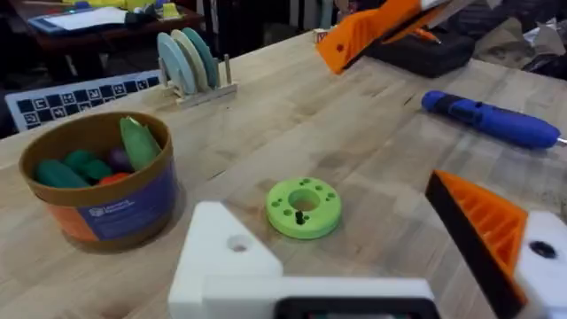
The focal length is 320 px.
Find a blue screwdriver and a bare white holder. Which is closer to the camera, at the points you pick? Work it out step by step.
Blue screwdriver: at (492, 120), depth ≈ 51.5 cm
Bare white holder: at (226, 252), depth ≈ 10.6 cm
Comparison: 10.6 < 51.5
Answer: bare white holder
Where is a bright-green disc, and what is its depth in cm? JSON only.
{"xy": [303, 206], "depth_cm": 39.4}
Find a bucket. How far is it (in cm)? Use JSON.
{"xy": [102, 187], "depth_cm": 28.1}
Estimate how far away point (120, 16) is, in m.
1.350
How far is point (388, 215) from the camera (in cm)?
39.1
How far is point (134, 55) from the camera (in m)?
1.504
